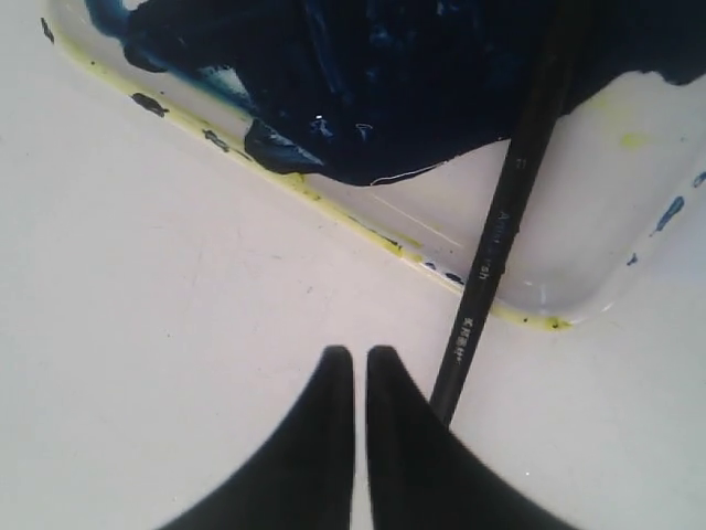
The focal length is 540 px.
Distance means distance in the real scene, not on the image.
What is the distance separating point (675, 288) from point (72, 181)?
259mm

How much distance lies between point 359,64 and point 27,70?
6.13 inches

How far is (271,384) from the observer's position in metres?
0.252

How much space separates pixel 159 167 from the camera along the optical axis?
0.796ft

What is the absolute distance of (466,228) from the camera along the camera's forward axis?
213 millimetres

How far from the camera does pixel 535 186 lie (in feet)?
0.667

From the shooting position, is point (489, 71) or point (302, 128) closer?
point (489, 71)

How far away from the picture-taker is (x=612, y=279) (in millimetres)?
198

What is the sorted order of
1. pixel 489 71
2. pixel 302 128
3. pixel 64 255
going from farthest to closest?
pixel 64 255, pixel 302 128, pixel 489 71

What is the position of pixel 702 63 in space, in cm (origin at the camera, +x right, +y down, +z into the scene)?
(11.7, -5.9, 18.2)

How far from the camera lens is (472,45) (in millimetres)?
197

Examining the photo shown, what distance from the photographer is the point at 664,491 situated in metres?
0.216

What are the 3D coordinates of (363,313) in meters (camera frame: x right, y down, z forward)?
(0.005, 0.031, 0.233)

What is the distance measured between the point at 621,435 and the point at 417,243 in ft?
0.362

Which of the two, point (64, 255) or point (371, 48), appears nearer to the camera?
point (371, 48)

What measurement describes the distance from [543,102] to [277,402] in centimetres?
17.2

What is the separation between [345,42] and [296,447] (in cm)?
16.6

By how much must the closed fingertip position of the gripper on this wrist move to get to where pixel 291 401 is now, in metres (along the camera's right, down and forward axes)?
(-0.029, 0.042, 0.131)

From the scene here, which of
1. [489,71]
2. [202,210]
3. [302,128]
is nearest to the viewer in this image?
[489,71]

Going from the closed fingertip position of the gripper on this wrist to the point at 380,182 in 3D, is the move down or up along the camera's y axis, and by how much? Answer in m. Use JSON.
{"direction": "up", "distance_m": 0.055}

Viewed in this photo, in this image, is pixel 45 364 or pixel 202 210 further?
pixel 45 364

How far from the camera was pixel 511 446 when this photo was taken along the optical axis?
229 millimetres

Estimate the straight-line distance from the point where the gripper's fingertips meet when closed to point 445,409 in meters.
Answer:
0.105

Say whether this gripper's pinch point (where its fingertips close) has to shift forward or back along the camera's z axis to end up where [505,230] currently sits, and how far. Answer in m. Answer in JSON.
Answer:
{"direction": "forward", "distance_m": 0.079}

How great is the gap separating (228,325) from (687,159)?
194 mm

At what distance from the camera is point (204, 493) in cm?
27.4

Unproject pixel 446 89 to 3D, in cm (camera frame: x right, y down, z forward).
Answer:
(3.5, -5.6, 20.3)
